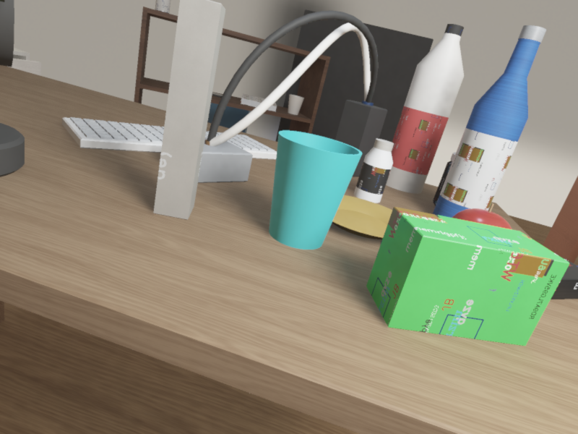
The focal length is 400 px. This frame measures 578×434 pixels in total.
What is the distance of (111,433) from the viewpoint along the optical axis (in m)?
1.096

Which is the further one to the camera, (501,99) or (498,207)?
(498,207)

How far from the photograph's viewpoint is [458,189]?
0.615 meters

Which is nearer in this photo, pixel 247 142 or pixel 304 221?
pixel 304 221

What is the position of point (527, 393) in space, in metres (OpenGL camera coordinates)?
(0.170, -0.126, -0.287)

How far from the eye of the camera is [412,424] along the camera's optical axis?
0.800ft

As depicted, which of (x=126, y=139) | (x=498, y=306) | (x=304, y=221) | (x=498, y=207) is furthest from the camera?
(x=498, y=207)

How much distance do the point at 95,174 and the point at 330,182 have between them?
0.959 feet

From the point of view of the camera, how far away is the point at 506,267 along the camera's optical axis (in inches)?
12.36

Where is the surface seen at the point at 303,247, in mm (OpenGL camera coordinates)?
(16, -32, -426)

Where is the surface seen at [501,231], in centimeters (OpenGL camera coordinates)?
(19.0, -1.3, -36.0)

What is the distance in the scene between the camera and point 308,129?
1.826 m

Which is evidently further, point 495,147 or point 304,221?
point 495,147

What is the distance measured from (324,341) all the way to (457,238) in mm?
129

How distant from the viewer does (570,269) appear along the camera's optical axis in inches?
19.22

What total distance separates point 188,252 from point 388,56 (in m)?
1.850

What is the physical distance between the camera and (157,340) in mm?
268

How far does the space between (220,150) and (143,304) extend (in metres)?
0.326

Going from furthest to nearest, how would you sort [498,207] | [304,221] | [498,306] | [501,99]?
[498,207], [501,99], [304,221], [498,306]

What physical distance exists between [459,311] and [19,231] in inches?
14.39

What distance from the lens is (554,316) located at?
419 millimetres

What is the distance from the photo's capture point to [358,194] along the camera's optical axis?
0.671 meters

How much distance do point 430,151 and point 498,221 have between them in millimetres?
345
